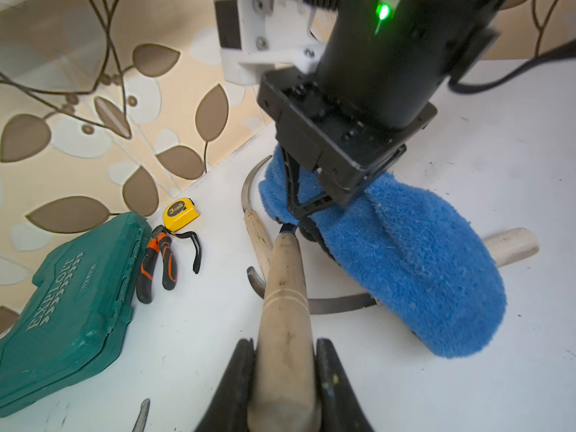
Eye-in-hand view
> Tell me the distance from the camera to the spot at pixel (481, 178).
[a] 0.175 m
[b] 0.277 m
b
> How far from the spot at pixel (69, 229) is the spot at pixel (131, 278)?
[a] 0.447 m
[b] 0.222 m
b
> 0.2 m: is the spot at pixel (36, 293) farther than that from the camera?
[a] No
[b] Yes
b
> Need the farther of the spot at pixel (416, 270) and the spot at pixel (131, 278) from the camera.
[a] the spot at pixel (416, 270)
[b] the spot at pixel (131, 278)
b
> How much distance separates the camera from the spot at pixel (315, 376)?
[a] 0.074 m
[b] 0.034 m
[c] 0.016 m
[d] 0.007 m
a
